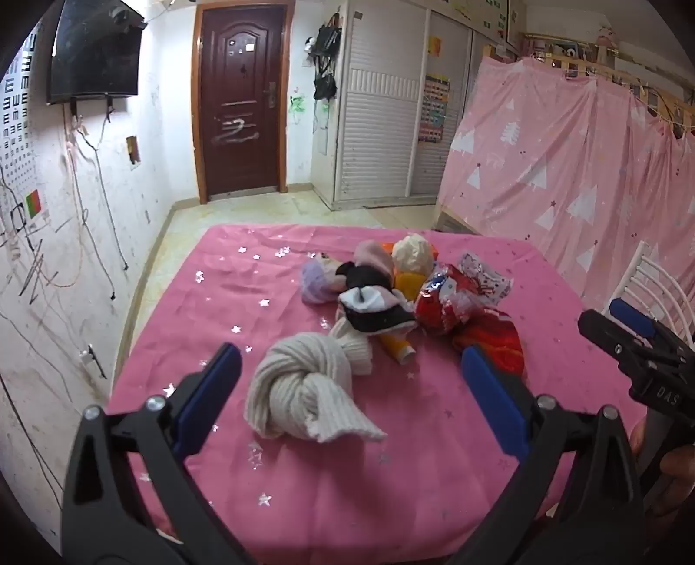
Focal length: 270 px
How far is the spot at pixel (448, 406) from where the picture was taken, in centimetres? Maybe 18.1 cm.
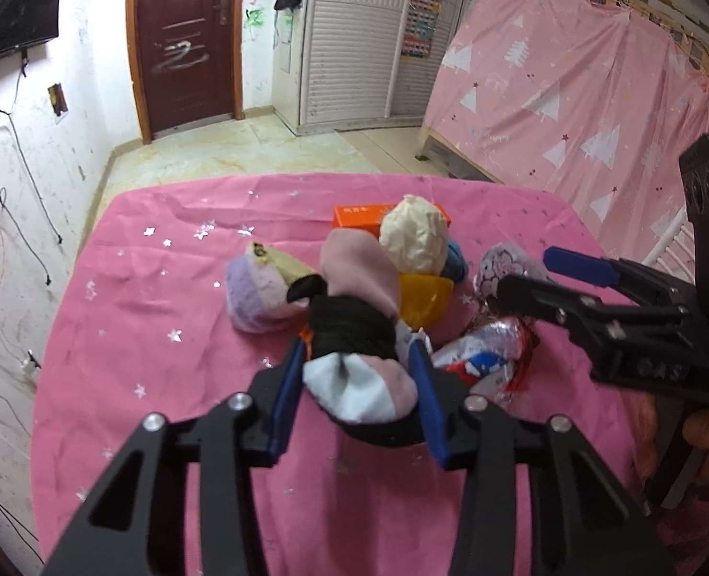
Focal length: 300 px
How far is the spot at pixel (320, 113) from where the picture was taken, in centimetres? Maybe 188.4 cm.
